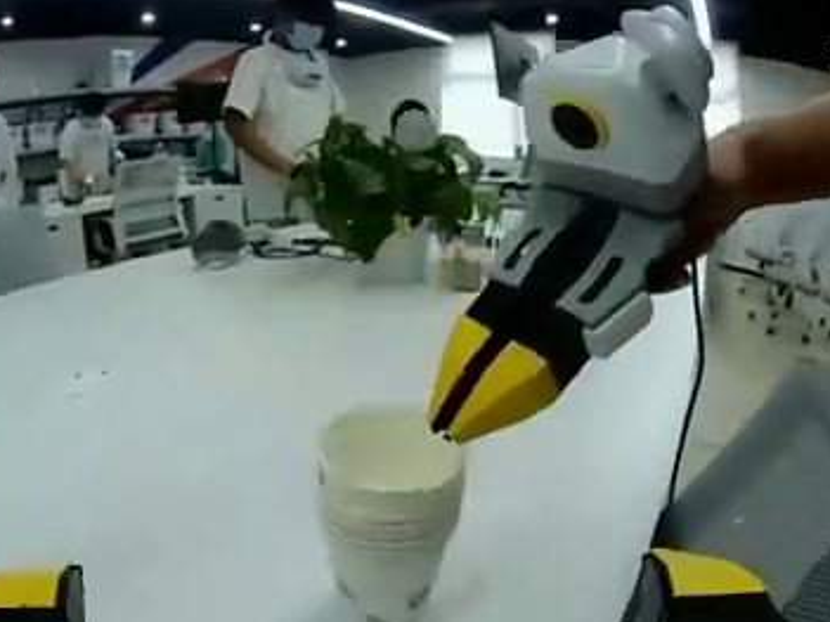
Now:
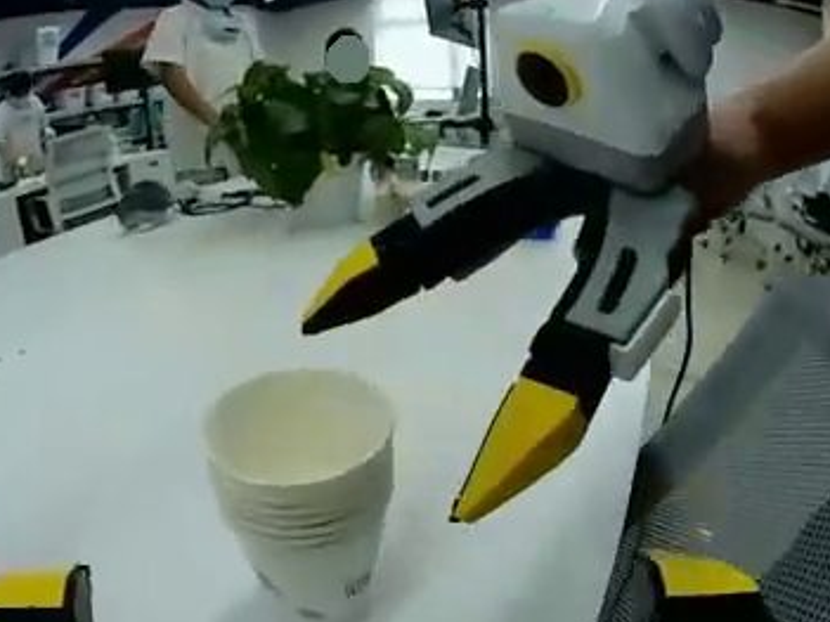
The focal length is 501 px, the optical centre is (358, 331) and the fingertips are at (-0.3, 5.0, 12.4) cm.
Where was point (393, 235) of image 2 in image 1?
[483, 305]
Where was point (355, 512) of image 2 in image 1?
[424, 535]
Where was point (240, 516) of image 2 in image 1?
[331, 523]
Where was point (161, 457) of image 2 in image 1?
[229, 486]
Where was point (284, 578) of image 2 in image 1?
[360, 584]
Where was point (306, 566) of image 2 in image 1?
[379, 575]
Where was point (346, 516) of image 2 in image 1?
[416, 537]
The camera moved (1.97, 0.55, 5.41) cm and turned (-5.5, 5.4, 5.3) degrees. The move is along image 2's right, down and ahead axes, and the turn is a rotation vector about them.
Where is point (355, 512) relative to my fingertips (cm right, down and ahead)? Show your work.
Match in image 1: (424, 535)
Lens distortion: too large to triangulate
Estimated depth: about 17.5 cm
Right of the camera: about -0.1 cm
Down from the camera: about 6.6 cm
Offset = (right, down, depth) - fingertips = (-0.1, 6.6, 17.5) - (-0.3, 5.0, 12.4) = (0.2, 1.6, 5.1) cm
Is that point where the fingertips would close? no
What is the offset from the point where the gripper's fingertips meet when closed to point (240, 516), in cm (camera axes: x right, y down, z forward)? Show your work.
Match in image 1: (331, 523)
Lens distortion: too large to triangulate
Estimated depth: about 17.3 cm
Right of the camera: about -4.4 cm
Down from the camera: about 6.9 cm
Offset = (right, down, depth) - fingertips = (-4.4, 6.9, 17.3) - (-0.3, 5.0, 12.4) = (-4.1, 1.9, 4.9) cm
Is that point where the fingertips would close? no
